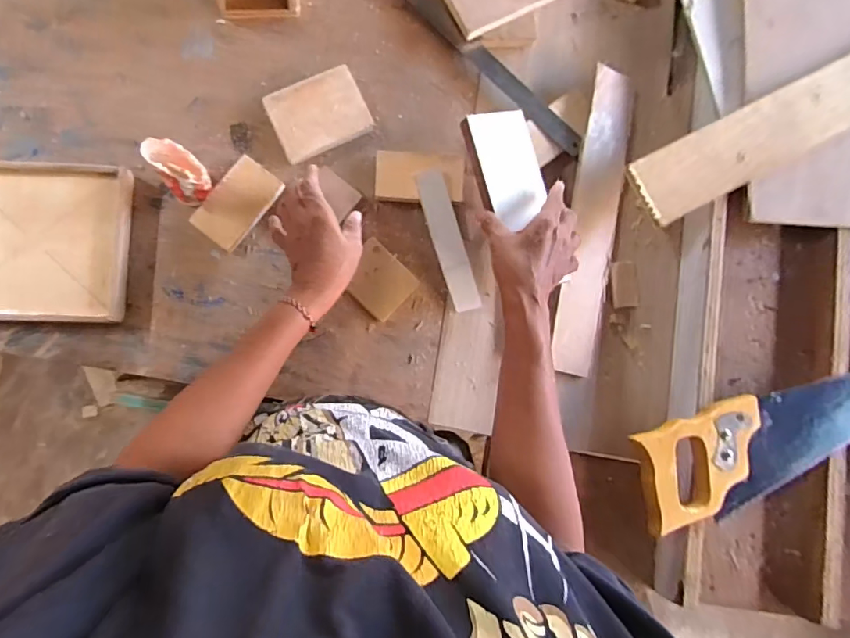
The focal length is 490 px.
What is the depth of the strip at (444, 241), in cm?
53.6
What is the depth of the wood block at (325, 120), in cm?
55.1
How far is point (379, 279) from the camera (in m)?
0.530
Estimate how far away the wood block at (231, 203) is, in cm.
53.3
